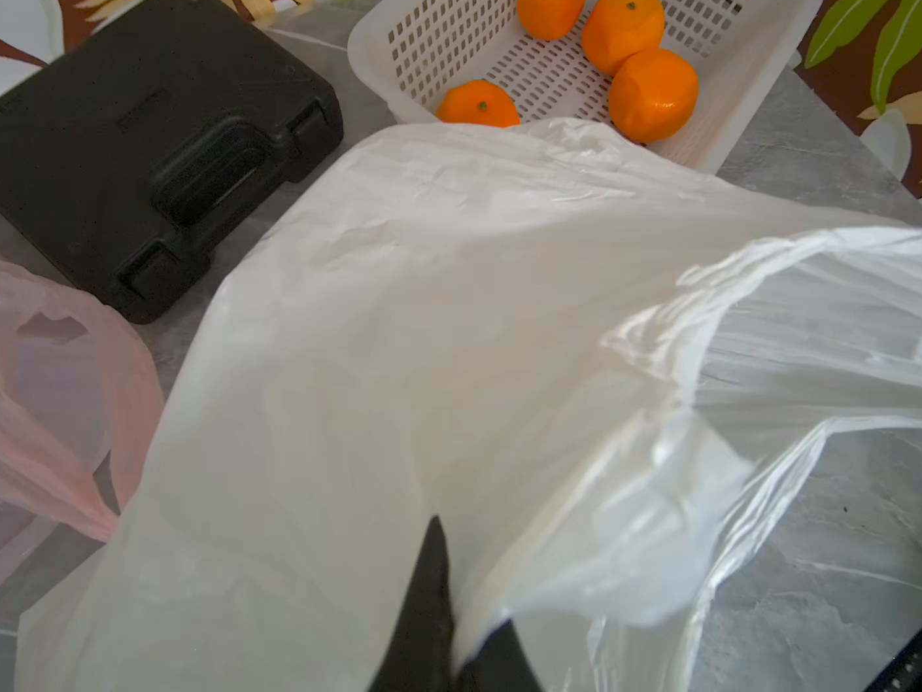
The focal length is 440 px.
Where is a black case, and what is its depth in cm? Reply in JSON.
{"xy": [132, 150], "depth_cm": 32.3}
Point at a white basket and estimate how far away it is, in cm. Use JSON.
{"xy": [441, 36], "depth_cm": 40.0}
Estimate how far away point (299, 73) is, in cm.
35.7
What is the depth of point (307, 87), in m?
0.35
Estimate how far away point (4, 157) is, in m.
0.31
